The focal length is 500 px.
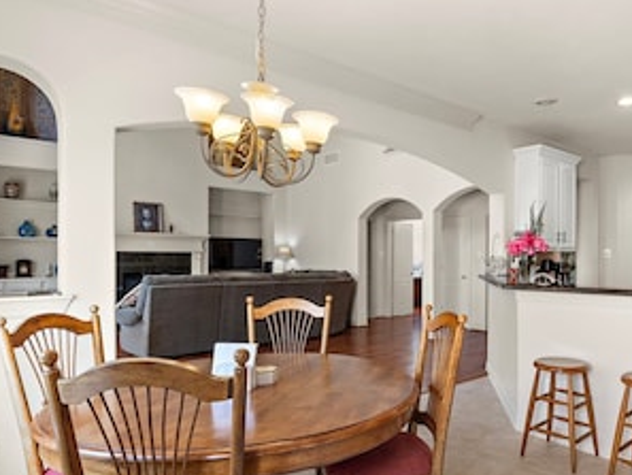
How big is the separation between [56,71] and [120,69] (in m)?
0.29

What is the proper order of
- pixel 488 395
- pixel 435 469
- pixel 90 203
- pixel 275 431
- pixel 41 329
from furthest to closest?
pixel 488 395 > pixel 90 203 > pixel 41 329 > pixel 435 469 > pixel 275 431

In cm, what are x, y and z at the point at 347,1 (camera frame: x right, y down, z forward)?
(22, -125, 278)

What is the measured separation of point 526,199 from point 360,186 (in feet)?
13.6

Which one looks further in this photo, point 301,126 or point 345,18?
point 345,18

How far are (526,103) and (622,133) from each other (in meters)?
1.65

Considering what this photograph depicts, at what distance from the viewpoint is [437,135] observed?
446 cm

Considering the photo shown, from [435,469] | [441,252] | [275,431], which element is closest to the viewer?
[275,431]

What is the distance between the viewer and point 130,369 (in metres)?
1.27

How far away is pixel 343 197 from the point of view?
9.17 meters

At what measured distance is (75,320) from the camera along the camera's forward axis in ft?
8.08

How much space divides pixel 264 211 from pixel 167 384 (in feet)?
31.1

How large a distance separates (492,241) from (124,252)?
625 centimetres

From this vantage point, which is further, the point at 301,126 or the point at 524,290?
the point at 524,290

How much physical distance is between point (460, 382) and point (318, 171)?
586cm

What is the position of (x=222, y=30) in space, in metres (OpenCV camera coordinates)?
(-0.47, -1.18, 3.17)

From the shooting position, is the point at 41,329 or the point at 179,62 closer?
the point at 41,329

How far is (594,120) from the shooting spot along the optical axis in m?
4.55

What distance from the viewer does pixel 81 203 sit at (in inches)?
113

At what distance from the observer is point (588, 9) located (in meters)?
2.57

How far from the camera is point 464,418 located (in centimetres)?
358

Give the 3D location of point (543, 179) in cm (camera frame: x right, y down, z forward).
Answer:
(242, -61, 493)

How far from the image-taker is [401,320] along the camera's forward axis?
29.2 ft
